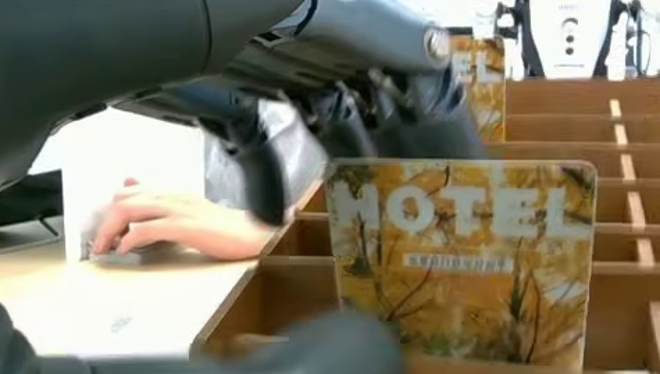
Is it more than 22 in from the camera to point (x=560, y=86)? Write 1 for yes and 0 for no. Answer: 0
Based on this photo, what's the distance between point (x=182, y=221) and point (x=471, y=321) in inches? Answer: Around 19.3 in.
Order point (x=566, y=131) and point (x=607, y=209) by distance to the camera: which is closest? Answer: Point (x=607, y=209).
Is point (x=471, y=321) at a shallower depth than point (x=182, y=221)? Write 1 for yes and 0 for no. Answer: 1
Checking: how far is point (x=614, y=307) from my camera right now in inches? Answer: Around 5.3 in.
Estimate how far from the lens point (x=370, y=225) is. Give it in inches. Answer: Around 5.1 in.
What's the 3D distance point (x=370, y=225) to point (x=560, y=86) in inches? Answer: Around 6.1 in.
